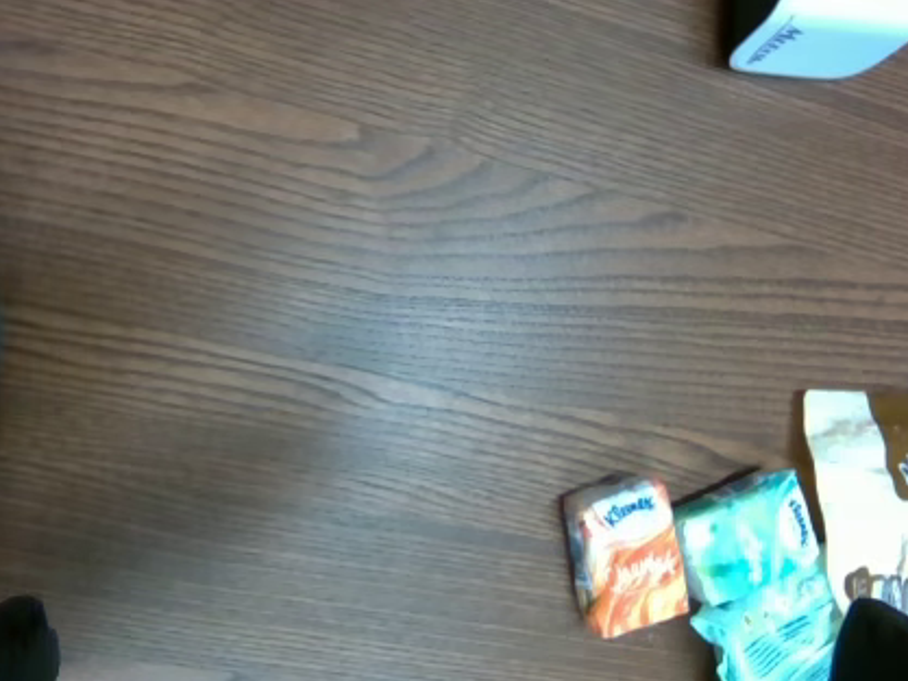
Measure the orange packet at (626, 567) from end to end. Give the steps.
True size ≈ 7.8 cm
Opposite edges: (610, 482), (638, 627)
Size in pixels = √((638 - 610)² + (627 - 482)²) = 148 px
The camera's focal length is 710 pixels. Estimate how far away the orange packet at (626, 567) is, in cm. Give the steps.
Distance from the camera = focal length · true size / size in pixels = 710 · 7.8 / 148 = 37.4 cm
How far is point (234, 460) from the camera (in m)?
0.351
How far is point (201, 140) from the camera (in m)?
0.343
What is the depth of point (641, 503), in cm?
36.4
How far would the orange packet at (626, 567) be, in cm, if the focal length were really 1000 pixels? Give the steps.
Distance from the camera = focal length · true size / size in pixels = 1000 · 7.8 / 148 = 52.7 cm
